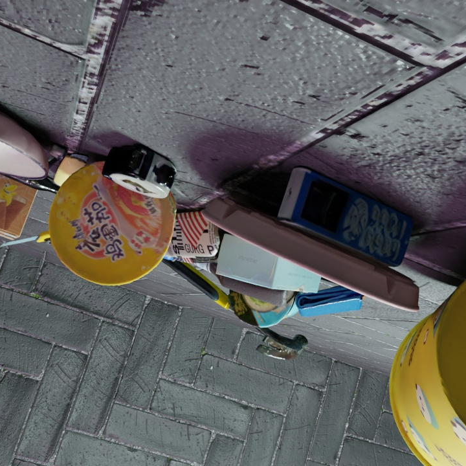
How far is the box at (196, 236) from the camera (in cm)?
81.3
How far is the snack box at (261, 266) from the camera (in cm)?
74.4
